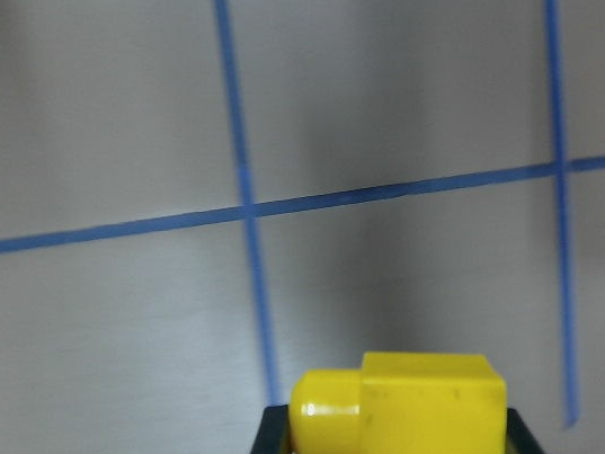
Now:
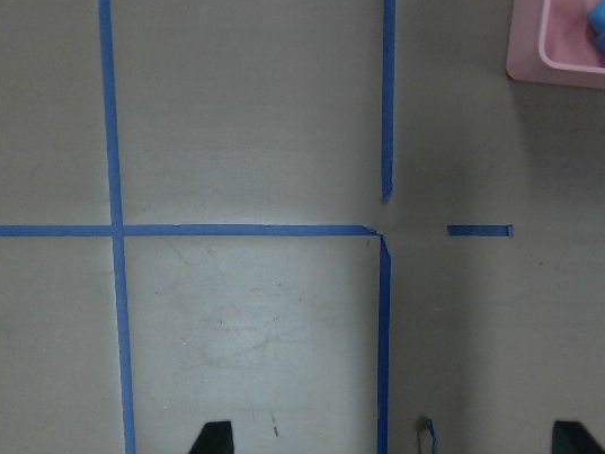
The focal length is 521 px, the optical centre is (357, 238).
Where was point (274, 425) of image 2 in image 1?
out of view
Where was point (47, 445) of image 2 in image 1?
out of view
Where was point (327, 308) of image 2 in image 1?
out of view
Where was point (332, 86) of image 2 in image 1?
hidden
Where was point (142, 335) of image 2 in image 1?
out of view
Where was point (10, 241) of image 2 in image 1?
out of view
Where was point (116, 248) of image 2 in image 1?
out of view
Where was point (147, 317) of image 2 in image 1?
out of view
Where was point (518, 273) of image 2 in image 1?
out of view
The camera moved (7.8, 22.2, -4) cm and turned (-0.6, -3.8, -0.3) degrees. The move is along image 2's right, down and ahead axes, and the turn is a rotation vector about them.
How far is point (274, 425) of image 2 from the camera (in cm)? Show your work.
In image 1: out of view, so can't triangulate
Depth ≈ 49.4 cm
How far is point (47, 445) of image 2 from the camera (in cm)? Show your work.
In image 1: out of view, so can't triangulate
Depth ≈ 49.1 cm
